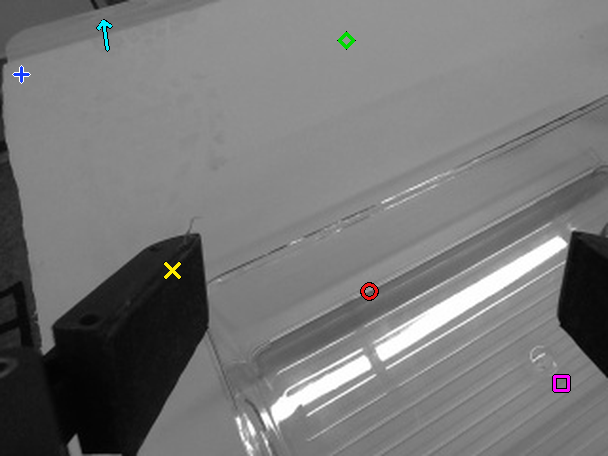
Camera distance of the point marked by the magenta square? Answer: 18.6 centimeters
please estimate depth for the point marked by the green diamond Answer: 33.8 centimeters
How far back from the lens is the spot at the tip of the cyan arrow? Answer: 38.9 centimeters
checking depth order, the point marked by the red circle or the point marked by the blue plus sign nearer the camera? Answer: The point marked by the red circle
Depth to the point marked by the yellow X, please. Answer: 8.2 centimeters
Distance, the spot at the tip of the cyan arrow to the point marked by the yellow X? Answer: 39.6 centimeters
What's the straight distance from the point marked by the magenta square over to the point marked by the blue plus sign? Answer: 42.8 centimeters
